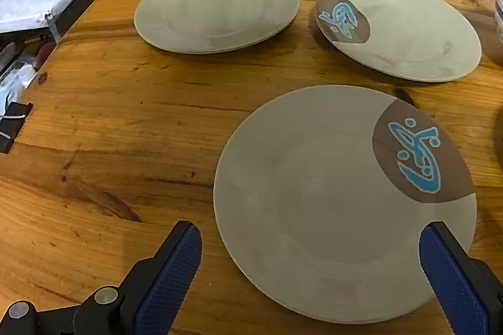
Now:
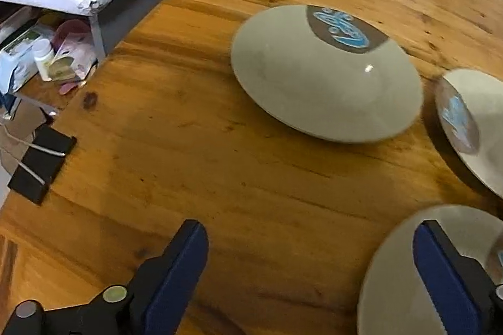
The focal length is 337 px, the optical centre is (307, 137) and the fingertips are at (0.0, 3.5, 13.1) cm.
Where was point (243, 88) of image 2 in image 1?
[142, 37]
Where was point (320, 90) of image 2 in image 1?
[208, 23]
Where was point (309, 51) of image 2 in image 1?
out of view
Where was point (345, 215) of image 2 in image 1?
[221, 110]
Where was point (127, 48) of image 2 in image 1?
[69, 37]
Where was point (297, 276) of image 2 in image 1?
[177, 162]
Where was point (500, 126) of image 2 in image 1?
[392, 17]
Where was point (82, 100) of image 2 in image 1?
[37, 80]
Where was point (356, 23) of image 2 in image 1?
out of view
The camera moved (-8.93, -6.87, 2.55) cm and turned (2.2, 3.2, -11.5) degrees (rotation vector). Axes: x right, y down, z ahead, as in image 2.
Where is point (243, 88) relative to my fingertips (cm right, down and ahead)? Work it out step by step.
Match in image 1: (142, 37)
Lens distortion: too large to triangulate
Depth by eye ≈ 23.6 cm
Right of the camera = (x - centre x) · depth / focal length = (243 - 307) · 23.6 / 337 = -4.5 cm
Down from the camera = (y - centre y) · depth / focal length = (88 - 137) · 23.6 / 337 = -3.4 cm
Offset = (right, down, depth) - fingertips = (-4.5, -3.4, 23.6) - (0.0, 3.5, 13.1) = (-4.5, -6.9, 10.5) cm
Between the fingers? no
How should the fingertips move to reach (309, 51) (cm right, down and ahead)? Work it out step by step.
Match in image 1: out of view, so can't triangulate
Depth by eye ≈ 26.5 cm
Right of the camera ≈ 0.2 cm
Down from the camera ≈ -7.0 cm
Offset = (right, down, depth) - fingertips = (0.2, -7.0, 26.5) - (0.0, 3.5, 13.1) = (0.2, -10.5, 13.4) cm
Between the fingers? no
